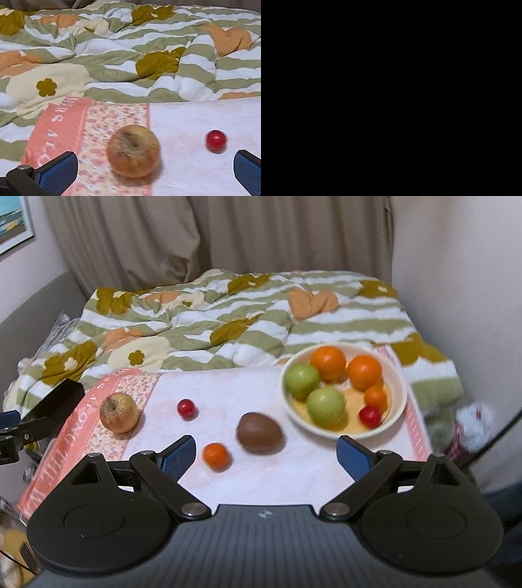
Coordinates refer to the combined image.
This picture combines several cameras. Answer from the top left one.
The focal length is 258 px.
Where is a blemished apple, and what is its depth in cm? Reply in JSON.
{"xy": [134, 151], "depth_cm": 31.1}
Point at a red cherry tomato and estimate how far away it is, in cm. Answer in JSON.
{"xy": [216, 140], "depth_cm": 36.9}
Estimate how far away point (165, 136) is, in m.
0.40
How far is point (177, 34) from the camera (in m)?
1.06
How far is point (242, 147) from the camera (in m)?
0.38
